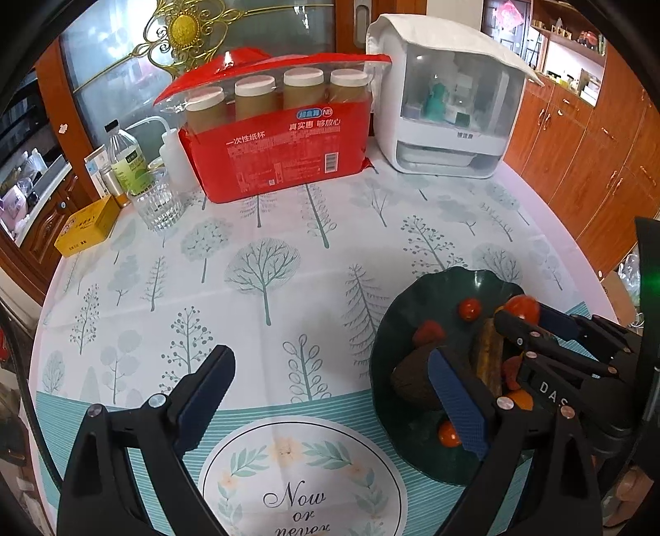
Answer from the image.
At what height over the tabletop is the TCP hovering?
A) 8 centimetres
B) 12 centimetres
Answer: B
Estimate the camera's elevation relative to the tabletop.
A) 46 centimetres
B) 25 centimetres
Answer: B
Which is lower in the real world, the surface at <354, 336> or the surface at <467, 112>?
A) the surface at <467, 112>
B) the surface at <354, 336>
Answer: B
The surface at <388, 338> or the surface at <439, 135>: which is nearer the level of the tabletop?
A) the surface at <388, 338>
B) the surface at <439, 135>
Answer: A
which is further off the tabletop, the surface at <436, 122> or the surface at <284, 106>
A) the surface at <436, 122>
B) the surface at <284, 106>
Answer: B
